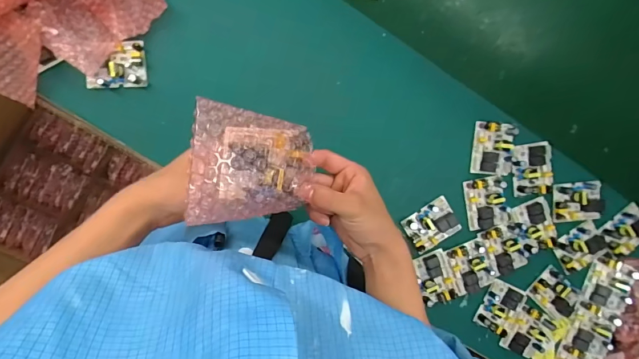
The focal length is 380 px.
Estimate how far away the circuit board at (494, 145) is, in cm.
59.1
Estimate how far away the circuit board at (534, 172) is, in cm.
59.9
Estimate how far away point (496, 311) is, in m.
0.613
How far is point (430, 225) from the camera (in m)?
0.579
